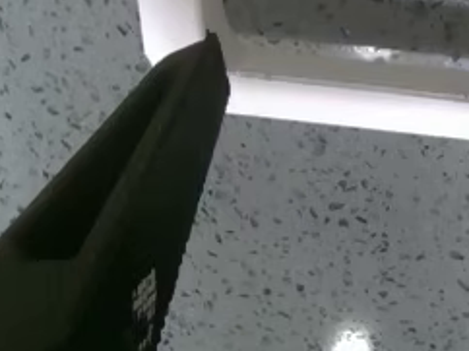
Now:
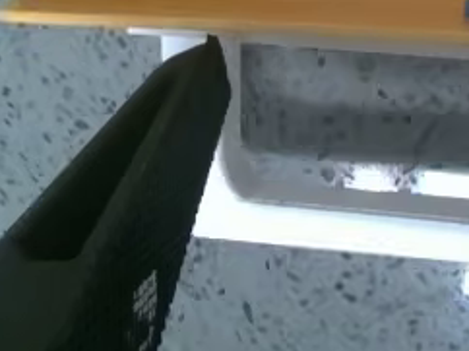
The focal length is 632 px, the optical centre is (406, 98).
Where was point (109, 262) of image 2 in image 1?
on the gripper
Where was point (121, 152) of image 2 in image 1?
on the gripper
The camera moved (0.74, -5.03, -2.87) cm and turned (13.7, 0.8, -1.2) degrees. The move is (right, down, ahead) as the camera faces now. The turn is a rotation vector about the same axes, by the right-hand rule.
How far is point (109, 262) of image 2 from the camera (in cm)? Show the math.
Match in image 1: it moves with the camera, so can't triangulate
Estimated depth ~ 7.6 cm
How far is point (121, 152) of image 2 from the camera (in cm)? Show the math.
Match in image 1: it moves with the camera, so can't triangulate
Estimated depth ~ 9.2 cm
